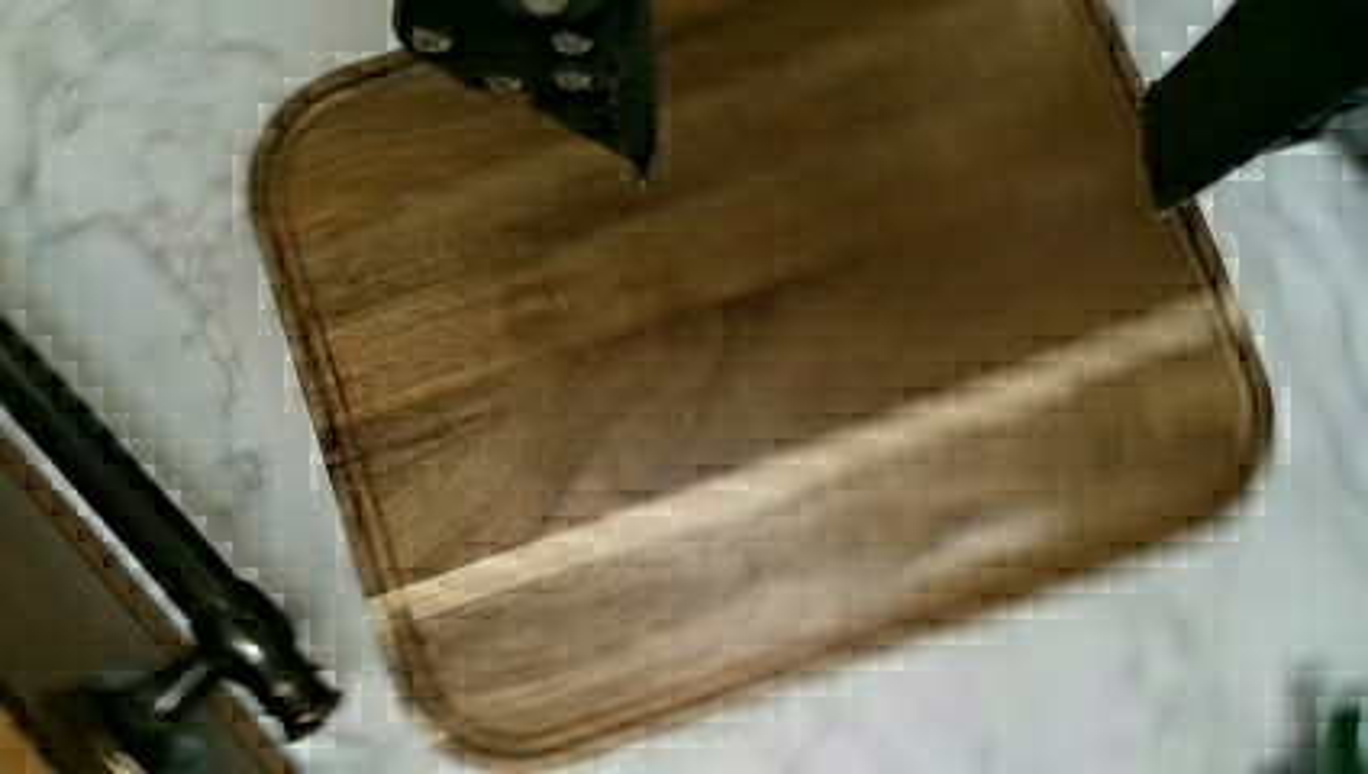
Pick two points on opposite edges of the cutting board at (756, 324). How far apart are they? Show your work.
Physical size ≈ 27.5 cm
Endpoints: (662, 56), (871, 649)
Size in the image = √((871 − 662)² + (649 − 56)²) = 629 px
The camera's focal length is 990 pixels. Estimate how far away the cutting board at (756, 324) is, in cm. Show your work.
Distance = focal length × physical size / size in the image = 990 × 27.5 / 629 = 43.3 cm
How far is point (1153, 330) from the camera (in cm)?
43.3
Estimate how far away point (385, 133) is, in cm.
44.0
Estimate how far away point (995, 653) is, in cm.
42.8
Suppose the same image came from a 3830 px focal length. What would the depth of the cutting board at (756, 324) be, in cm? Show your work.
Distance = focal length × physical size / size in the image = 3830 × 27.5 / 629 = 167.4 cm
